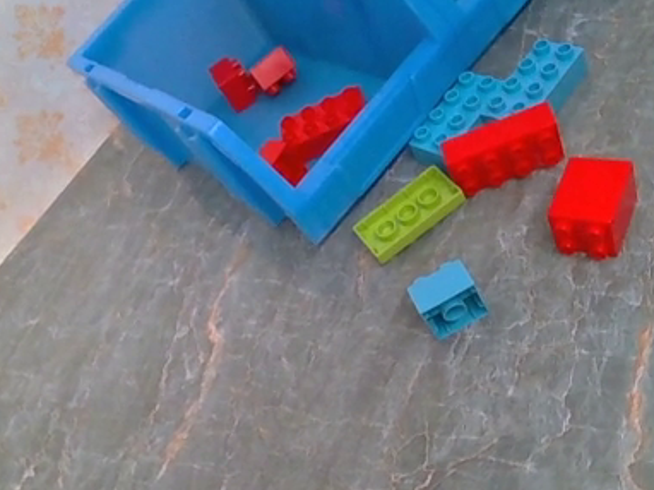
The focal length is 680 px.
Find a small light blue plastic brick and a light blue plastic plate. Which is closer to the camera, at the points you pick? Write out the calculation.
Small light blue plastic brick: pixel (447, 300), depth ≈ 34.6 cm
Light blue plastic plate: pixel (499, 95), depth ≈ 41.4 cm
Depths: 34.6 < 41.4
Closer: small light blue plastic brick
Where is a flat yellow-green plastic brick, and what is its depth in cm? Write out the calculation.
Position in the image: (411, 215)
Opposite edges: (366, 247), (451, 181)
Size in the image = √((451 − 366)² + (247 − 181)²) = 108 px
Actual size ≈ 6.5 cm
Depth = focal length × actual size / size in the image = 680 × 6.5 / 108 = 40.9 cm
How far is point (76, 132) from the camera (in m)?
0.650
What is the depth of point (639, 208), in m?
0.354
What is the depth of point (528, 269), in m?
0.367
